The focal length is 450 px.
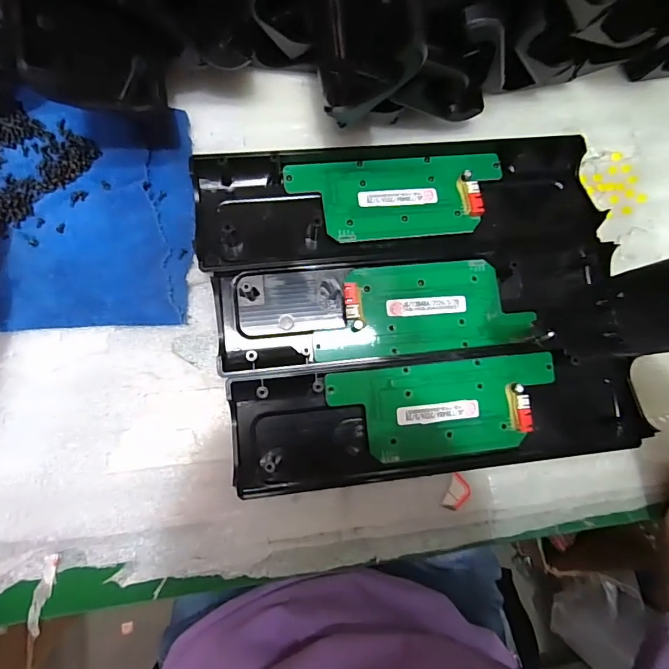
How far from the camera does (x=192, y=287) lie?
27.4 cm

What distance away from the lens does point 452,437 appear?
0.859 feet

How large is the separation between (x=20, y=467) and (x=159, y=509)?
79 millimetres

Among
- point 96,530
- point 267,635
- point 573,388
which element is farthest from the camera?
point 267,635

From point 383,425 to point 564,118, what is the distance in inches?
9.75

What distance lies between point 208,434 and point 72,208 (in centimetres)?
15.5

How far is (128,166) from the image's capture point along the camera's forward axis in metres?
0.268

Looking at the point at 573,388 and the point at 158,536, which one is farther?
the point at 573,388

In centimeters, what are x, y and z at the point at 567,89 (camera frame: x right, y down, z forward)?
(16.3, -17.2, 31.4)

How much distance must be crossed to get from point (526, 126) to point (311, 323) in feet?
0.657

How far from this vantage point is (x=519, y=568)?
1.034 m

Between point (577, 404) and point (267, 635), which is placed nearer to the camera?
point (577, 404)

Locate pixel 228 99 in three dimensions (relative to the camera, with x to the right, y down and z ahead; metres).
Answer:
(-0.069, -0.152, 0.290)

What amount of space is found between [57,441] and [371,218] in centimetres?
22.0

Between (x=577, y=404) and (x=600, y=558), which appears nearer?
(x=577, y=404)

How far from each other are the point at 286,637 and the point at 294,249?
29.2 cm

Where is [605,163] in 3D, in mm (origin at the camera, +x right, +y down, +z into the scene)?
(186, -117, 307)

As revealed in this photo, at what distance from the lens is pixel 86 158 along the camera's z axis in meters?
0.266

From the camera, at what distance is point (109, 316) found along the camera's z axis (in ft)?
0.838

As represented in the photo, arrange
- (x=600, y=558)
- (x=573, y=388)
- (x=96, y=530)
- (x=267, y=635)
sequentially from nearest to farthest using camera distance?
(x=96, y=530) → (x=573, y=388) → (x=267, y=635) → (x=600, y=558)

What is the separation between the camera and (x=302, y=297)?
275 millimetres

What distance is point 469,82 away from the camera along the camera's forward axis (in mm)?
272

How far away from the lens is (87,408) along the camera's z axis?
253 mm
